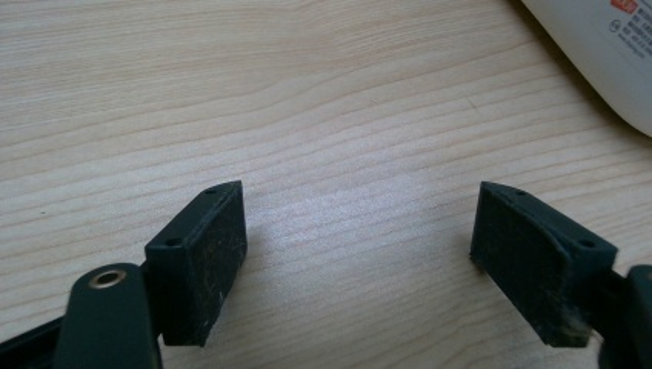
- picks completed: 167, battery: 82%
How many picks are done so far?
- 167 picks have been completed.
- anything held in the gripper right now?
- No, nothing
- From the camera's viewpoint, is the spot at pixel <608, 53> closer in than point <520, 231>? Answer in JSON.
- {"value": false}
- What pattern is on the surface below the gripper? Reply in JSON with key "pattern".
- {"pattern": "wood grain"}
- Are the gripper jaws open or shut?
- Open
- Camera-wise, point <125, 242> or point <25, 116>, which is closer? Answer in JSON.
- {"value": "point <125, 242>"}
